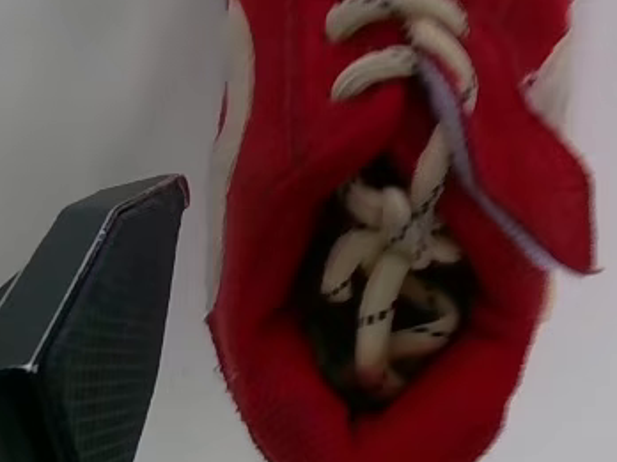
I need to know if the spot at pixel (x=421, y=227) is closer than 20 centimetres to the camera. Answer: Yep.
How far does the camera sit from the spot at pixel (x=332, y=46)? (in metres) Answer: 0.088 metres.
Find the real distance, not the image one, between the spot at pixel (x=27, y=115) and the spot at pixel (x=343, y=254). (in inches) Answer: 2.9 inches.
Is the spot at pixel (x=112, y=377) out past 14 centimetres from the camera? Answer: Nope.
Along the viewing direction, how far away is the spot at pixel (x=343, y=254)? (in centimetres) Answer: 8.9 centimetres.
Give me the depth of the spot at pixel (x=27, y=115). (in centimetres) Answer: 13.1 centimetres.
